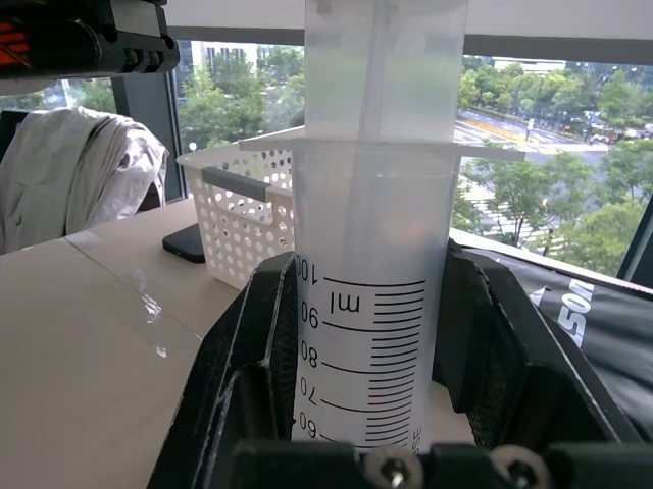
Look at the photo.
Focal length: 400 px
Query: What is the distance between the camera and the syringe at (x=377, y=183) (cm)? A rough figure will do.
Result: It's roughly 8cm from the lens.
Query: Between point (x=431, y=174) and point (x=106, y=262), what's closest to the camera?
Result: Point (x=431, y=174) is closer.
Query: Determine whether point (x=323, y=335) is positioned farther from the camera than point (x=129, y=326). Return a boolean.
Result: False
Query: Range to point (x=362, y=261) (cm)? A rough figure will do.
Result: Close to 8cm.
Query: How far off is point (x=357, y=311) from whoever took this picture (cm)? A rough figure will do.
Result: 8cm, roughly.
Query: Range to point (x=392, y=365) (cm)? A rough figure will do.
Result: Depth: 9cm.
Query: distance point (x=431, y=174) and the syringe at (x=377, y=183)
Answer in cm. A rough figure will do.
Result: Somewhere around 1cm.
Query: Any idea how far point (x=129, y=326) is from point (x=392, y=365) (cm)? A rough figure will do.
Result: Somewhere around 32cm.
